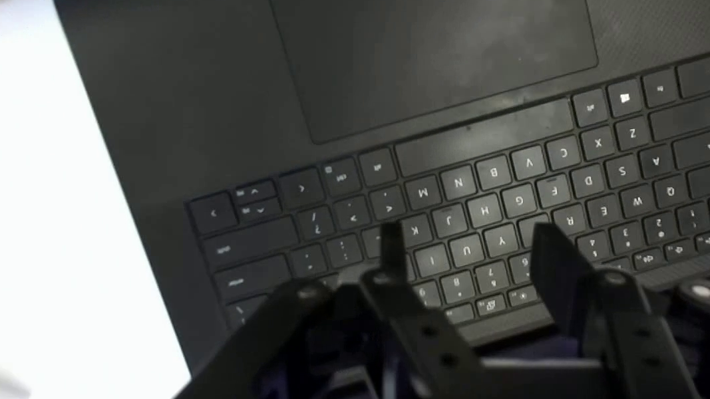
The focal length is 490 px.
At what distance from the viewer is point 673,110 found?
244mm

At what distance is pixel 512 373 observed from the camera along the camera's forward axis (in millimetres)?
90

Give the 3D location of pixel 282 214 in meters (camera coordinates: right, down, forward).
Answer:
(-0.036, 0.008, 0.247)

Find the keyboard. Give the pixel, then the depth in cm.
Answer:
(488, 210), 24.8 cm

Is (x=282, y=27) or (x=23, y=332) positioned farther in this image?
(x=23, y=332)

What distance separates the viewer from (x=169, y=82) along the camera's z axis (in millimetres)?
236

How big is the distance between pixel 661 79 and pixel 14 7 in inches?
12.28

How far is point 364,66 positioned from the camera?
0.237m

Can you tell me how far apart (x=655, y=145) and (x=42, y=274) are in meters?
0.318

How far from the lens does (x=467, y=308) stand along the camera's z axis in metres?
0.255

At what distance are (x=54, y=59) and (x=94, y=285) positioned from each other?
0.361 ft

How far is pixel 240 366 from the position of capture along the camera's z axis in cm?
9.3

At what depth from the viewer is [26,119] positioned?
23.8 cm

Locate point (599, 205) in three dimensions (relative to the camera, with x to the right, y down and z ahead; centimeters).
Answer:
(12.8, 0.3, 25.0)

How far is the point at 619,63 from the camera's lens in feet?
0.789

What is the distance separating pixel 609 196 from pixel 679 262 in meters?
0.056
